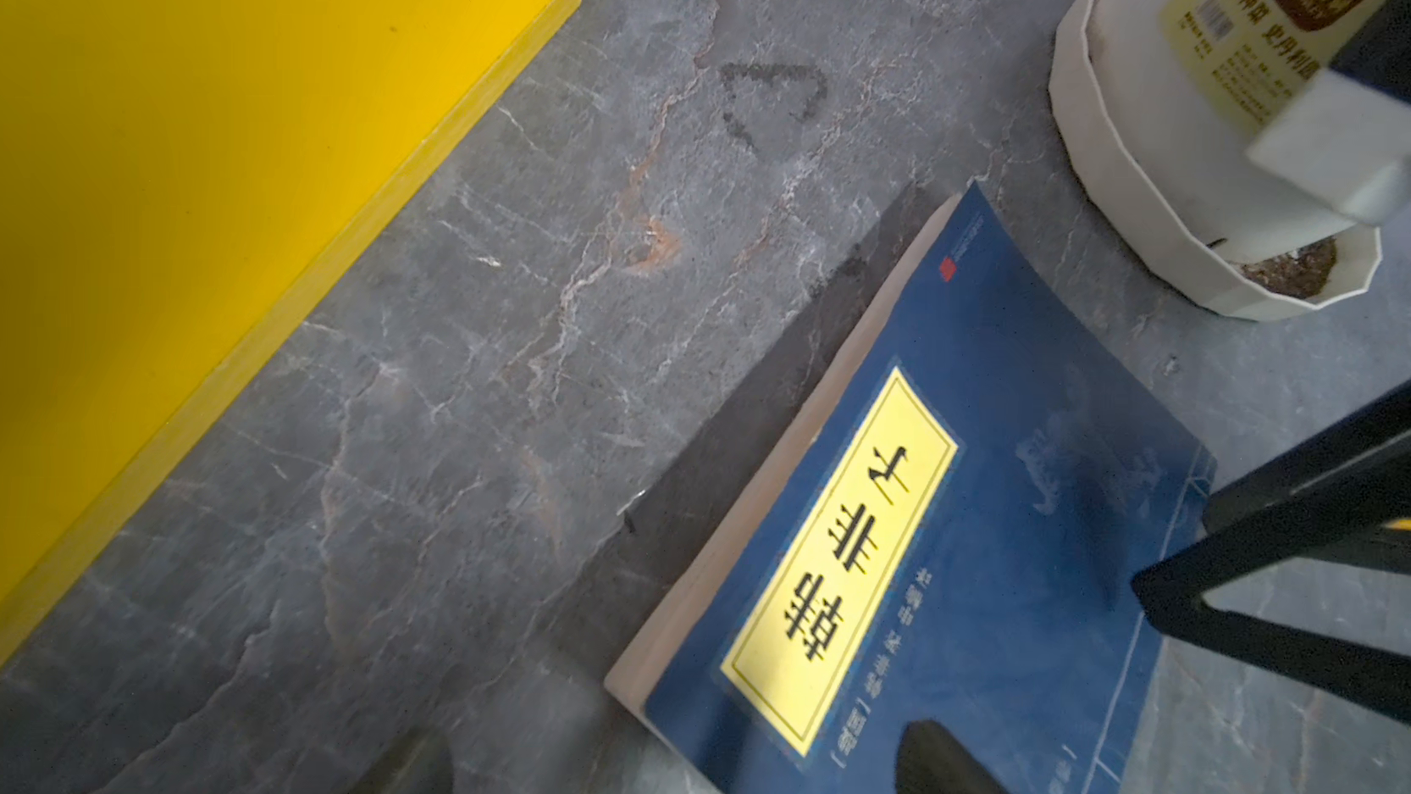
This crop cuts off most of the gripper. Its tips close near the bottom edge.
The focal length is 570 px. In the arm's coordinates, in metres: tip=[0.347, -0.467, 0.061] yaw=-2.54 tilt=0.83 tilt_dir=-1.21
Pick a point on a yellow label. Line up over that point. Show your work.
Yellow label: pixel (798, 645)
Where the gripper would land: (611, 732)
Gap right in the picture ~ 0.038 m
Gap up in the picture ~ 0.018 m
Picture right, in the arm's axes = (cos(yaw), sin(yaw)) = (cos(-2.54), sin(-2.54)) = (-0.824, -0.566)
Picture up, in the arm's axes = (-sin(yaw), cos(yaw)) = (0.566, -0.824)
Move = gap right * picture right + gap up * picture up = 0.038 * (-0.824, -0.566) + 0.018 * (0.566, -0.824) = (-0.021, -0.036) m
New position = tip + move = (0.347, -0.467) + (-0.021, -0.036) = (0.326, -0.503) m
Length of the move = sqrt((-0.021)**2 + (-0.036)**2) = 0.042 m
Lined up to begin with (within 0.02 m)? 0.042 >= 0.02, so no
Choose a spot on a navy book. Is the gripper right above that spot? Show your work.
Navy book: pixel (927, 550)
Where the gripper would land: (611, 732)
Gap right in the picture ~ 0.080 m
Gap up in the picture ~ 0.039 m
Picture right, in the arm's axes = (cos(yaw), sin(yaw)) = (cos(-2.54), sin(-2.54)) = (-0.824, -0.566)
Picture up, in the arm's axes = (-sin(yaw), cos(yaw)) = (0.566, -0.824)
Move = gap right * picture right + gap up * picture up = 0.080 * (-0.824, -0.566) + 0.039 * (0.566, -0.824) = (-0.044, -0.077) m
New position = tip + move = (0.347, -0.467) + (-0.044, -0.077) = (0.303, -0.544) m
Length of the move = sqrt((-0.044)**2 + (-0.077)**2) = 0.089 m
Lined up (within 0.02 m)? 0.089 >= 0.02, so no
